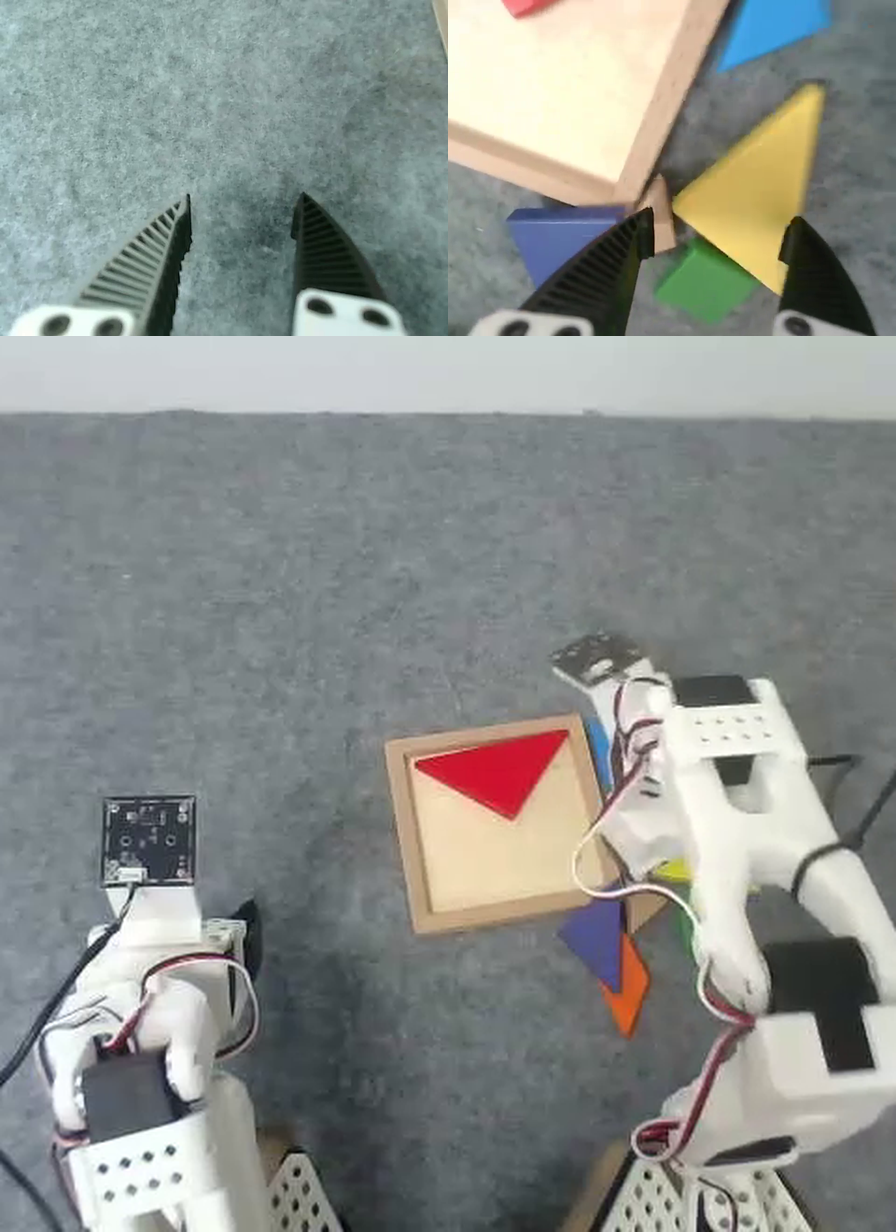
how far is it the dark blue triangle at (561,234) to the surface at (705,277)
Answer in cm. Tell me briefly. The distance is about 6.4 cm.
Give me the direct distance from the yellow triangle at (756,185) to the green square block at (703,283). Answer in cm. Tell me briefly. It comes to 5.5 cm.
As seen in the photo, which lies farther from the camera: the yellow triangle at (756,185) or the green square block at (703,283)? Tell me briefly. That's the green square block.
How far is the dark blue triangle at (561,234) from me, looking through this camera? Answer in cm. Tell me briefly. About 12.3 cm.
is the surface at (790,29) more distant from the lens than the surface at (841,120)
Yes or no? no
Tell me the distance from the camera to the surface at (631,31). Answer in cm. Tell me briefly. Roughly 10.1 cm.
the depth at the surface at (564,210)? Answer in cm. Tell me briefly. About 12.5 cm.
